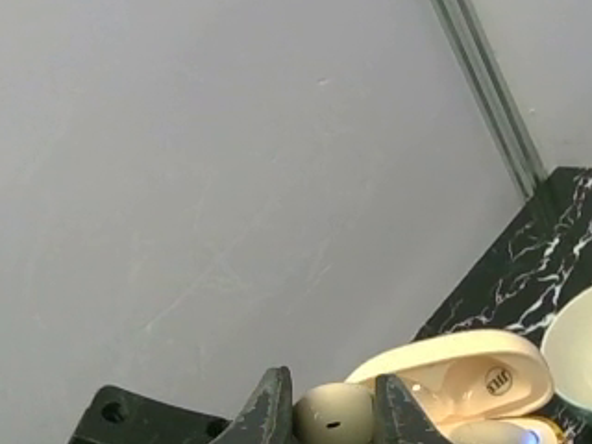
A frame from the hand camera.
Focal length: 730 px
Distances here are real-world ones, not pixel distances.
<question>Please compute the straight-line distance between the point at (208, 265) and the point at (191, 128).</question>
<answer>12.9 cm</answer>
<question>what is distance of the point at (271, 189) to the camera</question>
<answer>73.7 cm</answer>
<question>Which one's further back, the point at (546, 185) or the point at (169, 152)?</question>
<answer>the point at (546, 185)</answer>
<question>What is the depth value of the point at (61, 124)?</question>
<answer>62.4 cm</answer>
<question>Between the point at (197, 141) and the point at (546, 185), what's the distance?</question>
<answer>45.8 cm</answer>
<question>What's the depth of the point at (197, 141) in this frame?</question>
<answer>69.1 cm</answer>
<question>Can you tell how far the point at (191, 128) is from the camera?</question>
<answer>68.6 cm</answer>
